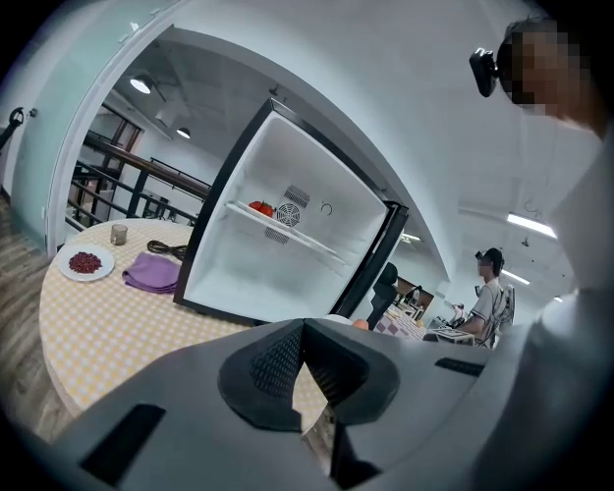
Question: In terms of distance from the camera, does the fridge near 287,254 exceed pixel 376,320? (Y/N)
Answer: N

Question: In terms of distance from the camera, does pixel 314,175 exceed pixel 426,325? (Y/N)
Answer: N

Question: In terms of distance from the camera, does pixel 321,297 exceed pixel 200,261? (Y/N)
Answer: Y

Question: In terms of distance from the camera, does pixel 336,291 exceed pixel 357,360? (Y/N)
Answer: Y

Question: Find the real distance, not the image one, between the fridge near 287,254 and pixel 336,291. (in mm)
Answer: 209 mm

